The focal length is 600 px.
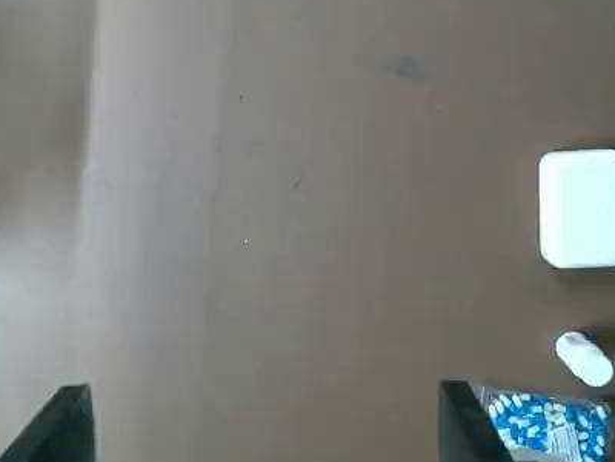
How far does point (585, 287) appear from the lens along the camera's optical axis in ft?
1.945

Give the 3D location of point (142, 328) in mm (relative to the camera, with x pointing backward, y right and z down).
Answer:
(-615, -168, 99)

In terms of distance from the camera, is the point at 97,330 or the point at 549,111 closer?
the point at 549,111

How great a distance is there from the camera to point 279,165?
0.578 metres

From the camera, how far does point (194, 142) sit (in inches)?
22.66

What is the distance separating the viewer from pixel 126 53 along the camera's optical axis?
0.560 m

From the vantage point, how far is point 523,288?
0.595 metres

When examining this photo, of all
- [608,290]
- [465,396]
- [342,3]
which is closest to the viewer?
[465,396]

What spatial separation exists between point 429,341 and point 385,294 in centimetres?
6.5

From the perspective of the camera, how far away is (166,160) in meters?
0.580

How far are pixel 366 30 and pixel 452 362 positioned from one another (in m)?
0.339

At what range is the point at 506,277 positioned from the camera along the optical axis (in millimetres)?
593

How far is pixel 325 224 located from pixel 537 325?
0.769 feet

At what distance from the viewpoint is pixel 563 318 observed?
0.600 m

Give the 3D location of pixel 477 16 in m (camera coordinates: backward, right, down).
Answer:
(-0.544, 0.160, -0.202)

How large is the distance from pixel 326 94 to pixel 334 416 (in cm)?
32.6

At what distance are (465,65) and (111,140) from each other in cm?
35.0

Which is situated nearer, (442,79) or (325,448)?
(442,79)

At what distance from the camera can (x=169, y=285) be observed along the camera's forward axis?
60.5cm

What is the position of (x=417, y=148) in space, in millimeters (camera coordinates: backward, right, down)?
(-570, 106, -80)

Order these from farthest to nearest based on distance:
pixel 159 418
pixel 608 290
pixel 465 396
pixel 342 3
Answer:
pixel 159 418 > pixel 608 290 > pixel 342 3 > pixel 465 396

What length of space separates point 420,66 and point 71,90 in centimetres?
33.9

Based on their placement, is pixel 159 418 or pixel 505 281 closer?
pixel 505 281
